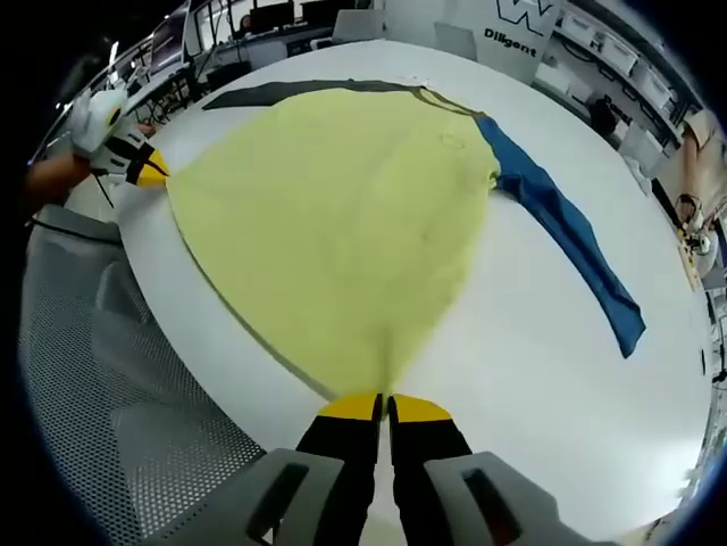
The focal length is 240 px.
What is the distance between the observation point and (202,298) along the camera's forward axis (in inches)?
6.17

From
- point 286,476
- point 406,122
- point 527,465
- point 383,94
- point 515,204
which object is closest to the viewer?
point 286,476

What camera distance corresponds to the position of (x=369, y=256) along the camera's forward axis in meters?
0.17

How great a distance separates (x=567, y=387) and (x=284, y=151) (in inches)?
14.25

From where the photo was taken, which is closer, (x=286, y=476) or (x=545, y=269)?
(x=286, y=476)

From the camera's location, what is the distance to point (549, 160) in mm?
277

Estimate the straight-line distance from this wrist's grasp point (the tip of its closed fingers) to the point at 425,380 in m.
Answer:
0.03

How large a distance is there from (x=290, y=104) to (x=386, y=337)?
34.7cm

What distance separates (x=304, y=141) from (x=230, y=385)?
25.2cm

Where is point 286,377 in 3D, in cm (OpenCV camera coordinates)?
(-5.9, 6.0, 14.1)

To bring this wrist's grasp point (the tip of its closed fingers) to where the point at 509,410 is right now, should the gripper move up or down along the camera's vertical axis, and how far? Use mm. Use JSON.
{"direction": "down", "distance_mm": 35}

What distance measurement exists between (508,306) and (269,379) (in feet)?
0.60

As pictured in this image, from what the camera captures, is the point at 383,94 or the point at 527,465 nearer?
the point at 527,465

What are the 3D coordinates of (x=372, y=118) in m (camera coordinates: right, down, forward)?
(-0.007, -0.214, 0.254)

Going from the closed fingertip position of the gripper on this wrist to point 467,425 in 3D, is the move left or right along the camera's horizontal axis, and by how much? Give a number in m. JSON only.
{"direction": "right", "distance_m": 0.049}

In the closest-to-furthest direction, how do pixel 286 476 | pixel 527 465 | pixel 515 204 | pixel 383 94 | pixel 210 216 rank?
pixel 286 476
pixel 527 465
pixel 210 216
pixel 515 204
pixel 383 94

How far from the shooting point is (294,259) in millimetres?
170

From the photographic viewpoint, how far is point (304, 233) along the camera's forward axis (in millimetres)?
179

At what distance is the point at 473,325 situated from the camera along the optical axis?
163mm

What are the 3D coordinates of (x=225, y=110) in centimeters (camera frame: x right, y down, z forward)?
(-29.0, -33.2, 29.4)

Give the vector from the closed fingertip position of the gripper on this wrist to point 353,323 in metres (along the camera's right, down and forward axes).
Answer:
(-0.027, -0.031, 0.027)

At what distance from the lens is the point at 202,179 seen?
8.02 inches

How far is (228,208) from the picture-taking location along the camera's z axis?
18.7 cm

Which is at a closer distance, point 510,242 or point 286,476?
point 286,476

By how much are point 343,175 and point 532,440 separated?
0.28 meters

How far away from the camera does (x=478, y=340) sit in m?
0.16

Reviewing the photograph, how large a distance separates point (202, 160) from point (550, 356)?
438 millimetres
